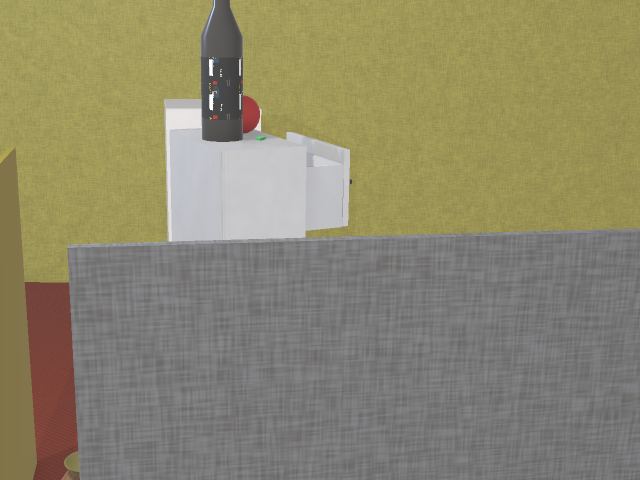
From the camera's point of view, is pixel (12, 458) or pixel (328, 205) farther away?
pixel (12, 458)
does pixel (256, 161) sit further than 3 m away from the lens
No.
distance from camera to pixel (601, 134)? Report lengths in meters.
5.28
